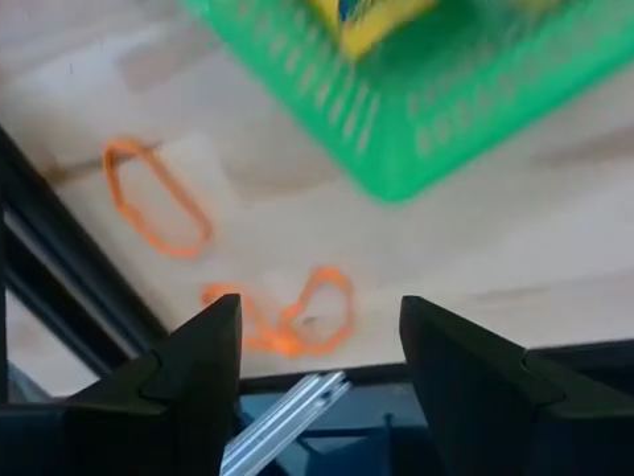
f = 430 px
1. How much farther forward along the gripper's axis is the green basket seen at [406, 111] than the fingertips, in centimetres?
6.1 centimetres
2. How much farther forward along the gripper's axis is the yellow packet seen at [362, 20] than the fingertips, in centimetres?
5.9 centimetres
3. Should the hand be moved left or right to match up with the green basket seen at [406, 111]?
right
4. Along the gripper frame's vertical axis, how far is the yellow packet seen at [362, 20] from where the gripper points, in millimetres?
76 millimetres up
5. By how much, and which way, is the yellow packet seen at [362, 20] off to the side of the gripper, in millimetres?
17 millimetres right
